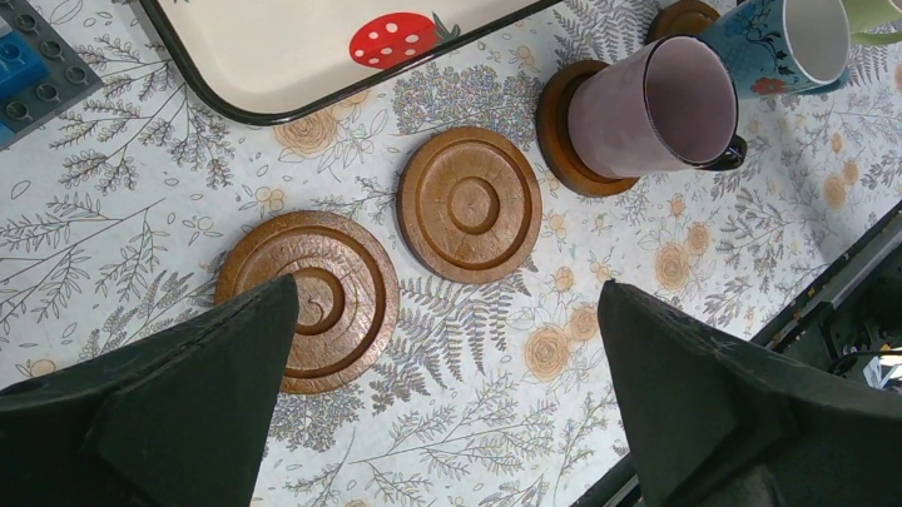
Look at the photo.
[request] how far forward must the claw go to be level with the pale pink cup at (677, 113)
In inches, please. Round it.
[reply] around 9 inches
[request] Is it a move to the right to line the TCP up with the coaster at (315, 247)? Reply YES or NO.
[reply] NO
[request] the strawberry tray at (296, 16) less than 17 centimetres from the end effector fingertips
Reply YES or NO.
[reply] NO
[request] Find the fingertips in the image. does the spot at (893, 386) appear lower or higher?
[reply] lower
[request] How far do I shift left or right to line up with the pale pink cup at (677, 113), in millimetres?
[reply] right 166 millimetres
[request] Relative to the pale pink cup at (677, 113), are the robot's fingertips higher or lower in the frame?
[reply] lower
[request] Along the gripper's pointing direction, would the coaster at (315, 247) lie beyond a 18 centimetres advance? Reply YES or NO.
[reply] NO
